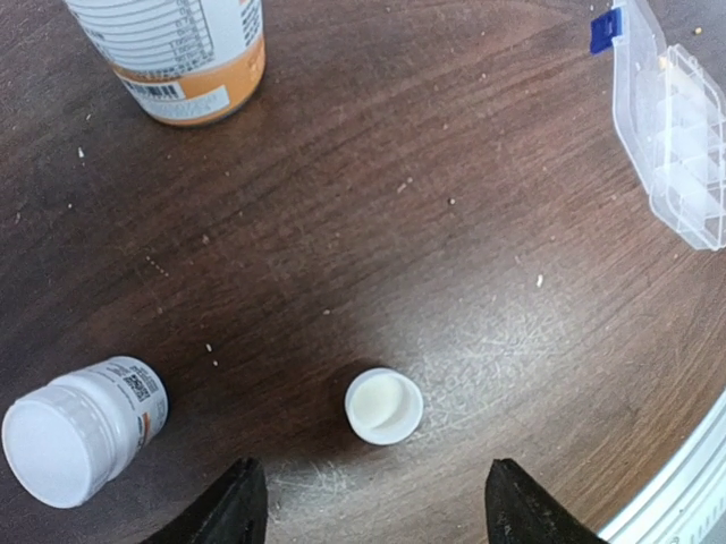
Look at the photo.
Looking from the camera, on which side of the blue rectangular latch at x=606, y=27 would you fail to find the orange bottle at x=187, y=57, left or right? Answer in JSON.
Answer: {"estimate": "right"}
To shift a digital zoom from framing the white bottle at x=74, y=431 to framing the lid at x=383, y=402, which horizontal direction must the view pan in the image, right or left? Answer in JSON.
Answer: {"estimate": "right"}
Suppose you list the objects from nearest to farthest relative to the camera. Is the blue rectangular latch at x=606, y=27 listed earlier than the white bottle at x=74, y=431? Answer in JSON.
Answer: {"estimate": "no"}
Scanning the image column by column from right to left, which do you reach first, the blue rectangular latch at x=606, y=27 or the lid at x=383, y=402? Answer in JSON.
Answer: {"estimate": "the blue rectangular latch"}
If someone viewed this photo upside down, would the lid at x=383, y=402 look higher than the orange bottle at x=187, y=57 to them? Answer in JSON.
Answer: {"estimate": "yes"}
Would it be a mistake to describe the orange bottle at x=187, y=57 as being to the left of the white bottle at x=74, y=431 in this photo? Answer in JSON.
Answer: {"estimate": "yes"}
